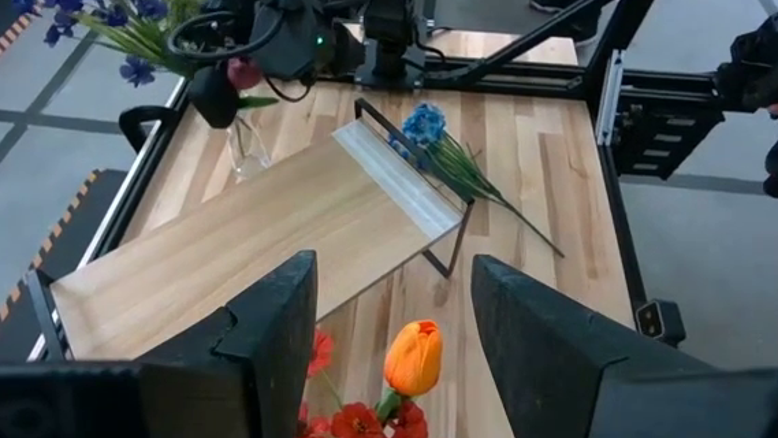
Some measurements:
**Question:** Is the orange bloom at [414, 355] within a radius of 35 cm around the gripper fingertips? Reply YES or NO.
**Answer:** YES.

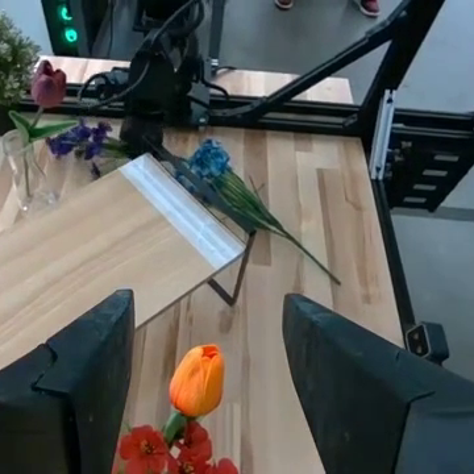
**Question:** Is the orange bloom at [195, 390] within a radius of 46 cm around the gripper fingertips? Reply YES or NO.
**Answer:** YES.

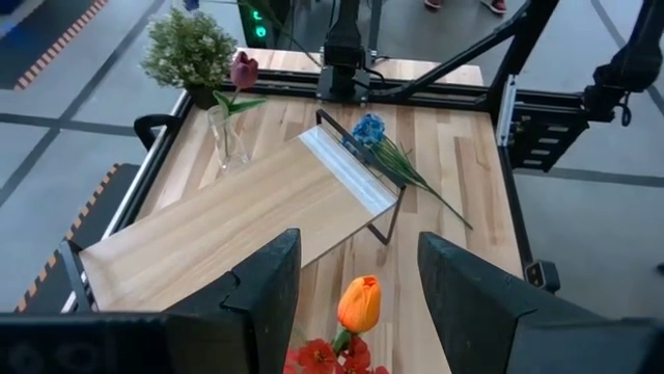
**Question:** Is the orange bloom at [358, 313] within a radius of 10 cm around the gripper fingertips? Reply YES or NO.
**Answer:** NO.

